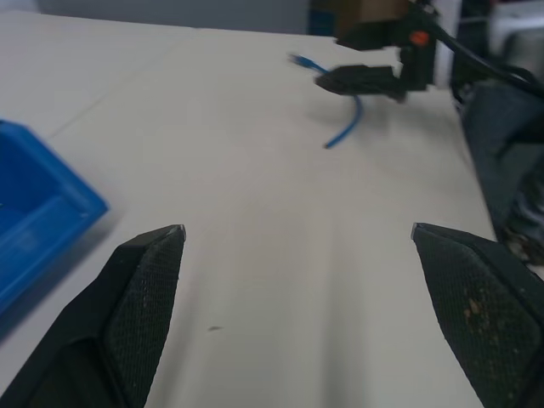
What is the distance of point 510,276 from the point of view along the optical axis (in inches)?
2.58

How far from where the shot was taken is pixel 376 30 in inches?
11.29

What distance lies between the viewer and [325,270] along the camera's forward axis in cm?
21.0

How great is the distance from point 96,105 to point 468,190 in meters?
0.377

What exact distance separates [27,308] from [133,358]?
17.2 cm

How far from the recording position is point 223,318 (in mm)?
188

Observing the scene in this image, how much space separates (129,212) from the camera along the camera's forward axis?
0.243m

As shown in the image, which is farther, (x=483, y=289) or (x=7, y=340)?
(x=7, y=340)

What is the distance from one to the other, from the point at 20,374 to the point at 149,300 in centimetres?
2.6

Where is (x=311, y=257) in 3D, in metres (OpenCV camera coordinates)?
(0.025, 0.034, 0.217)

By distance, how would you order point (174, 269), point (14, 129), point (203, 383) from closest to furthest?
point (174, 269), point (203, 383), point (14, 129)

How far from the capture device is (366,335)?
0.588 feet

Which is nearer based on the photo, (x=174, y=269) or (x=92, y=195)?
(x=174, y=269)

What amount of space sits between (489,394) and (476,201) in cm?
22.0

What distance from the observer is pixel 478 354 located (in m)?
0.071

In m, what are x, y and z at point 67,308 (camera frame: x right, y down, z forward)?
(-0.038, 0.019, 0.062)

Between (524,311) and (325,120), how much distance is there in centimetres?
29.4

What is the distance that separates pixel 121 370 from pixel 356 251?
17.9 centimetres

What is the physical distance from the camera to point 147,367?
72 millimetres

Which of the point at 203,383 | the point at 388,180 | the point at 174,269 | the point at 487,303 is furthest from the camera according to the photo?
the point at 388,180

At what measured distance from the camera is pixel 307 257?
21.7cm

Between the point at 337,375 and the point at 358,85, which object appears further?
the point at 358,85

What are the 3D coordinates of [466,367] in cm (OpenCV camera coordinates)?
(4.4, 3.7, 7.5)
